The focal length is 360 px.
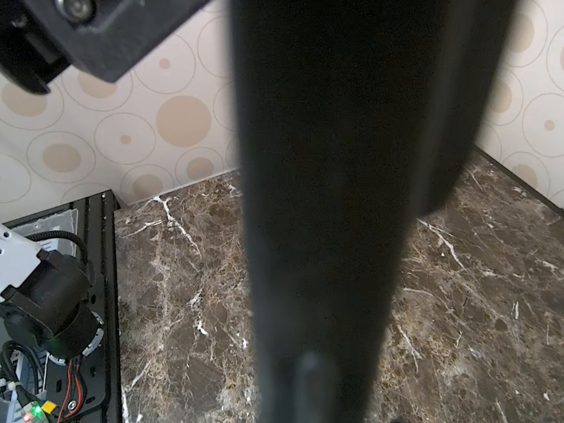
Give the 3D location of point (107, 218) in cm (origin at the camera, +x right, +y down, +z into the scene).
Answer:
(-32.1, 1.2, 69.2)

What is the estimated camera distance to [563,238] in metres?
0.534

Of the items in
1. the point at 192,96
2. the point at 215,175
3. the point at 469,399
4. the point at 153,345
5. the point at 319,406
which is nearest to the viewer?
the point at 319,406

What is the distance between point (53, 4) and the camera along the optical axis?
0.255 feet

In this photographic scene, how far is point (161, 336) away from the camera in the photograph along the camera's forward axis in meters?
0.515

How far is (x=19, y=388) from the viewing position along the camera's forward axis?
469 millimetres

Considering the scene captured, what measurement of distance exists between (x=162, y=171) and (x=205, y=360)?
0.414 m

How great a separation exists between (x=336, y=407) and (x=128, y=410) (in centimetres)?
47.3

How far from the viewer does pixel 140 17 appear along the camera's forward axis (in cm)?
7.1

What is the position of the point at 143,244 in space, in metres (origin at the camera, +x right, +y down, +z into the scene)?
(-0.236, 0.052, 0.638)

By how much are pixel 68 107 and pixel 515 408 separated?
30.35 inches

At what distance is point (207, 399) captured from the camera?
1.473 feet

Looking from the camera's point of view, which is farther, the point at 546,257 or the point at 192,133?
the point at 192,133

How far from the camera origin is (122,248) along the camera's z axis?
25.05 inches

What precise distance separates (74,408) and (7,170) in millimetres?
424

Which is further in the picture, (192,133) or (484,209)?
(192,133)

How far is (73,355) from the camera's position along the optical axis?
473 millimetres

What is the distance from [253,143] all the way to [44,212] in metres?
0.806

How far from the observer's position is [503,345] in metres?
0.440

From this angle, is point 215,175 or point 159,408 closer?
point 159,408

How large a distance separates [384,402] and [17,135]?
2.259ft

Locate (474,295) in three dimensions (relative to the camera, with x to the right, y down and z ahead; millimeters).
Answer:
(274, 111, 491)

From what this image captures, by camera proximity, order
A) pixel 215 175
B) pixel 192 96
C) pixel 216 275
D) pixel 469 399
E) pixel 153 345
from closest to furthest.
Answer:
pixel 469 399
pixel 153 345
pixel 216 275
pixel 192 96
pixel 215 175
